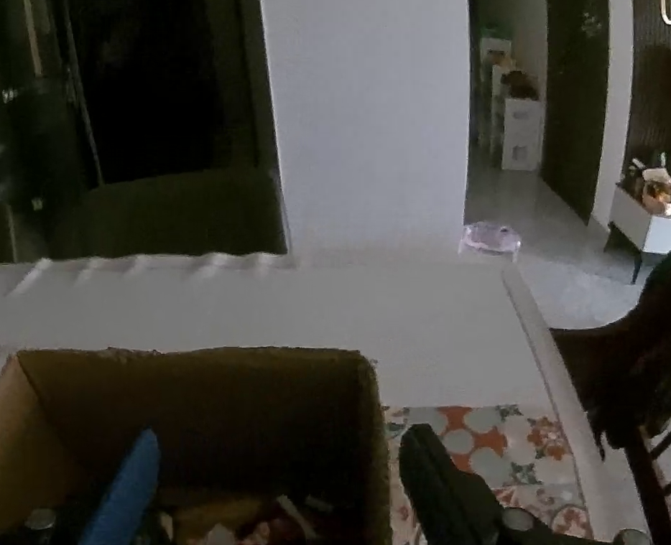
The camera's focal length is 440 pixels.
- Euclidean distance the point at (x=44, y=174) to the point at (x=104, y=457) (cm): 169
- closer: the point at (x=529, y=177) or the point at (x=241, y=95): point at (x=241, y=95)
- camera proximity the point at (x=44, y=174) vs the point at (x=573, y=161): point at (x=44, y=174)
